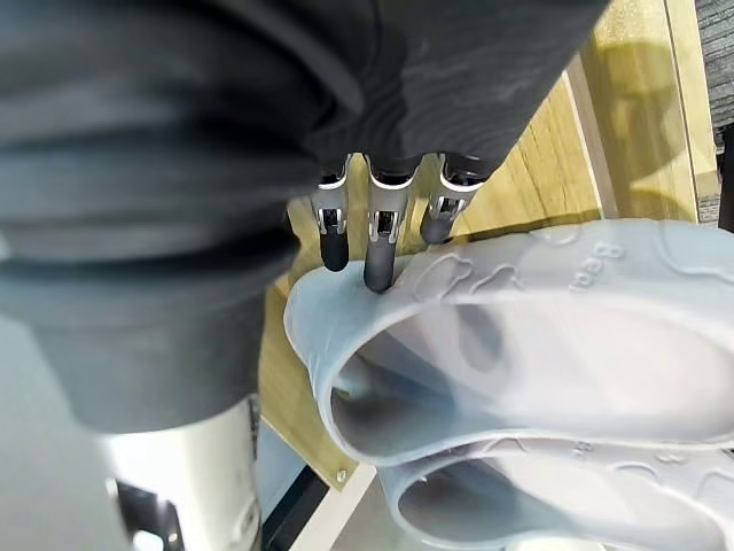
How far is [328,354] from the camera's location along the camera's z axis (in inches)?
5.78

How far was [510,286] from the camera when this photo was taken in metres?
0.112

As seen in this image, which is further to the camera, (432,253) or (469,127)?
(432,253)

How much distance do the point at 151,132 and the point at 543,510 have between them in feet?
0.738

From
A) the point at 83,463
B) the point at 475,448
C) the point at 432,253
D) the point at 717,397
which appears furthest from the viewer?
the point at 83,463

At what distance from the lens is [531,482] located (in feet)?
0.577

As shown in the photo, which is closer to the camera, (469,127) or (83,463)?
(469,127)

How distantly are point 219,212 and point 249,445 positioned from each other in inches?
1.73

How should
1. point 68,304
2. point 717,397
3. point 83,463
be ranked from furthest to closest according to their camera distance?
point 83,463
point 717,397
point 68,304

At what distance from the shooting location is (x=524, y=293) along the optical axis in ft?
0.357

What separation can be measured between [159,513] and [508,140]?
10.2 cm

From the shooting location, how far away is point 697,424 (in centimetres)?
10.3

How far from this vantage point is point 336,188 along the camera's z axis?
0.390 feet

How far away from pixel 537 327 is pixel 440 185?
6.0 centimetres

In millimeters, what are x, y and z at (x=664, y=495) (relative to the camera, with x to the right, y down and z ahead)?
(116, 78, 127)

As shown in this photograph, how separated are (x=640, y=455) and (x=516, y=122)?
0.134m

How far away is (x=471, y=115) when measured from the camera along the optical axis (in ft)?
0.230

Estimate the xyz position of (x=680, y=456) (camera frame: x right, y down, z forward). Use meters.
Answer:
(0.113, 0.059, 0.118)

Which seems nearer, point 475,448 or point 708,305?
point 708,305

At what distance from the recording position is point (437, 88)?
62 millimetres

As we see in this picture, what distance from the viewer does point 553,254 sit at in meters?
0.111

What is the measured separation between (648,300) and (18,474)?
0.291m

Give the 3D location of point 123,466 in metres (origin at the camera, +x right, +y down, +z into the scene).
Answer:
(-0.035, 0.026, 0.051)
